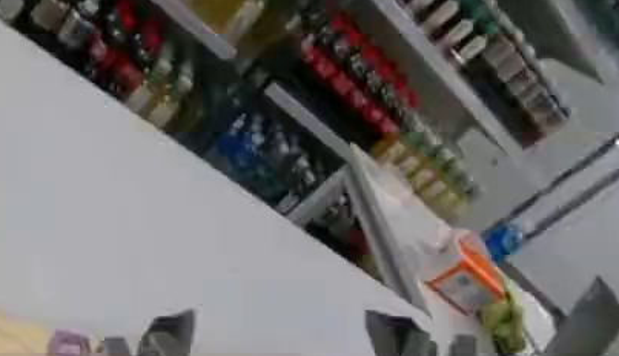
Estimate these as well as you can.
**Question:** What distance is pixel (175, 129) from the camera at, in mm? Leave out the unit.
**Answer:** 1360

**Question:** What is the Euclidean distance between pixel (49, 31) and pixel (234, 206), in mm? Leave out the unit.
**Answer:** 877

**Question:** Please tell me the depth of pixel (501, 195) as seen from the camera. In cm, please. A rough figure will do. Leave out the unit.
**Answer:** 183

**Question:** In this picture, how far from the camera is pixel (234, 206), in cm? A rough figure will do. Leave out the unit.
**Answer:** 57

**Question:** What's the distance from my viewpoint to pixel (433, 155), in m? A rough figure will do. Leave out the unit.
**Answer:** 1.64

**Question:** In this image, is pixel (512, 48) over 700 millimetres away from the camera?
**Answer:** Yes.

